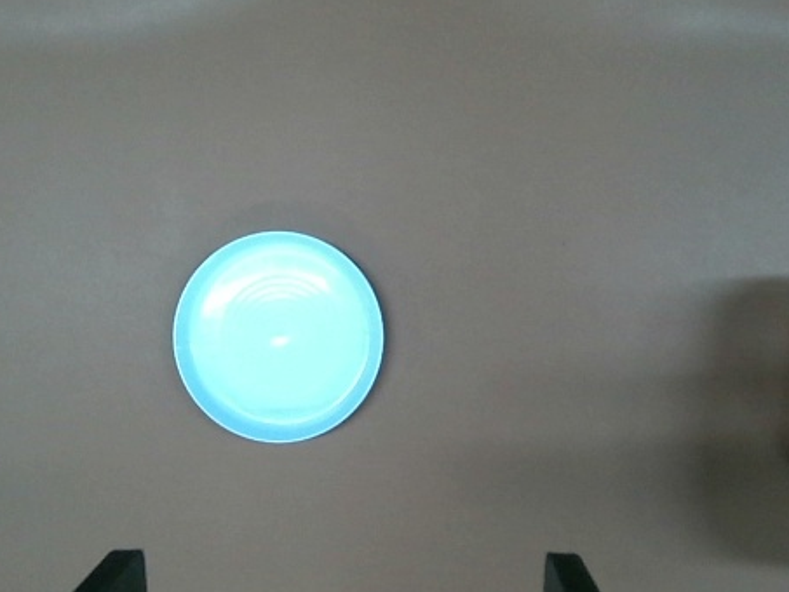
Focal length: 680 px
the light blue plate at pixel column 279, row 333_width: 18.4 cm
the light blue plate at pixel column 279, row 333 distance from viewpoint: 60.1 cm
